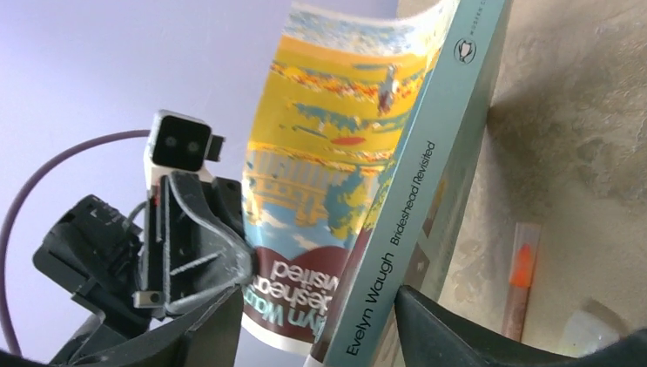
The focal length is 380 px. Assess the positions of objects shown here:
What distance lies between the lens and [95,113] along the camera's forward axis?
500 mm

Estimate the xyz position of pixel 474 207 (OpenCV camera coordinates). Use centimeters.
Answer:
(11.8, 1.9, 29.3)

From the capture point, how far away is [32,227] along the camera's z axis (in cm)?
52.5

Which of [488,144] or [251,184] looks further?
[488,144]

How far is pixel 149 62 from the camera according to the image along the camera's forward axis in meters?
0.49

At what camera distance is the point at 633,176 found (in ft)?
0.57

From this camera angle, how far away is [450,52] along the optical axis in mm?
145

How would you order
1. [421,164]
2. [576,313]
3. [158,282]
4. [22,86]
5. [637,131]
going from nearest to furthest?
[421,164] < [637,131] < [576,313] < [158,282] < [22,86]

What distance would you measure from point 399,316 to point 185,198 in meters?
0.18

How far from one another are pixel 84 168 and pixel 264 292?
1.453ft

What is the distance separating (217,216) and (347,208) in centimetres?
11.4

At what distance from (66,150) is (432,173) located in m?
0.53

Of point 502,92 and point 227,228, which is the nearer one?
point 227,228

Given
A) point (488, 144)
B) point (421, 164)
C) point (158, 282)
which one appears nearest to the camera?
point (421, 164)

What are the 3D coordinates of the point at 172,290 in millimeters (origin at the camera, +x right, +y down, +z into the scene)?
(-98, 70, 243)

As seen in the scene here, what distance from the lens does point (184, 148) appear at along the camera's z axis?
1.012ft

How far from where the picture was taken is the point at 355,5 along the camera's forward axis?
0.51 meters

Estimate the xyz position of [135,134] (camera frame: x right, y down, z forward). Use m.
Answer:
(-0.253, -0.065, 0.512)

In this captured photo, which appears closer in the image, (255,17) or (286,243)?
(286,243)

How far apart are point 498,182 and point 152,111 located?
43.8 cm

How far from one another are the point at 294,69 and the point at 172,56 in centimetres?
34.9

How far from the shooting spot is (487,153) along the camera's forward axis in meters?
0.28

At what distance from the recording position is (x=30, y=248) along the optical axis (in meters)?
0.53
